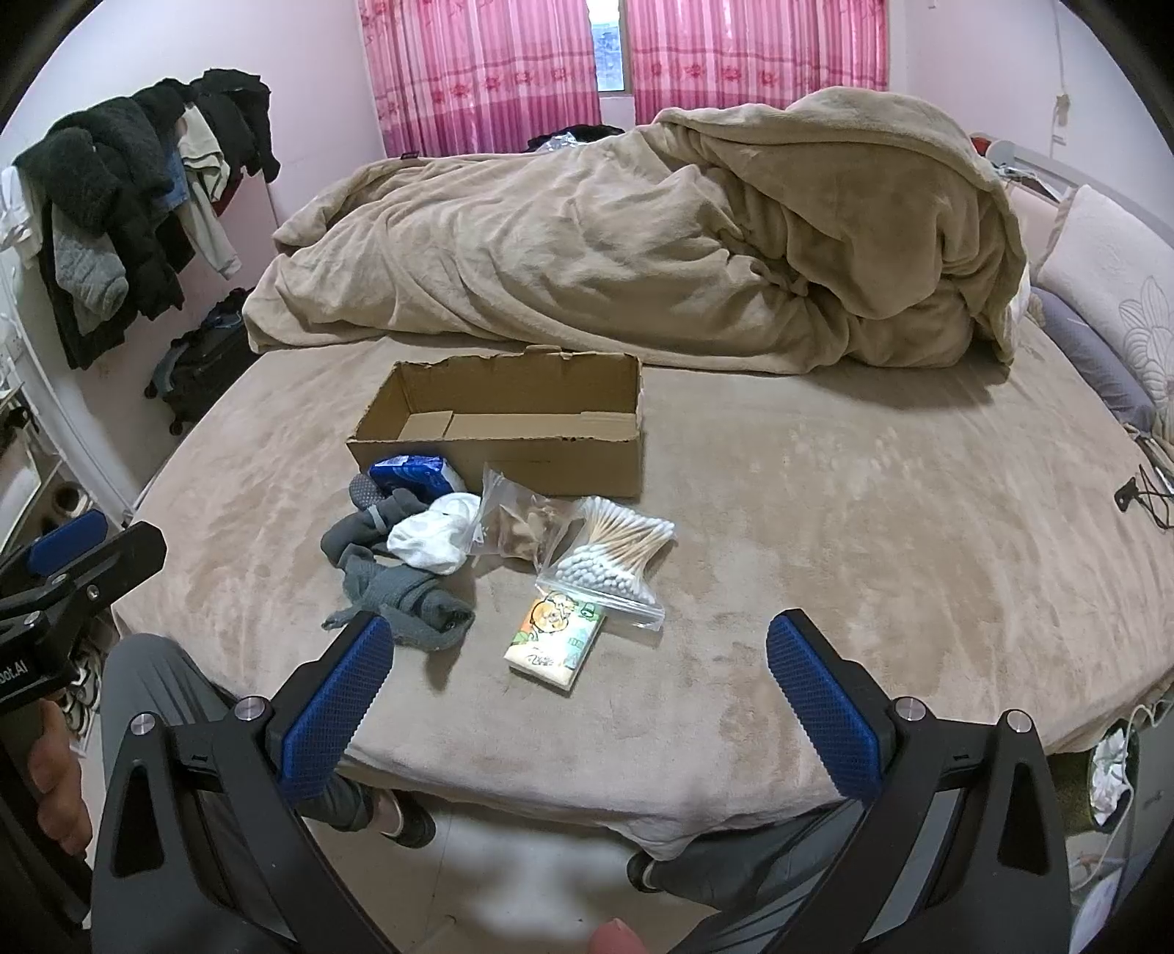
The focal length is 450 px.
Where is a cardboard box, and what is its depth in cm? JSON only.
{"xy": [552, 419], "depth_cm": 45.1}
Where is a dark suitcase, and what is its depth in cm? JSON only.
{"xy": [202, 362], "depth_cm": 105.7}
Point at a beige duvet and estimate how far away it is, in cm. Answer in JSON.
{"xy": [813, 233], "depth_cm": 40.4}
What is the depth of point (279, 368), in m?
0.61
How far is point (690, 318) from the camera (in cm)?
47.1
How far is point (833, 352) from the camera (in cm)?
48.3
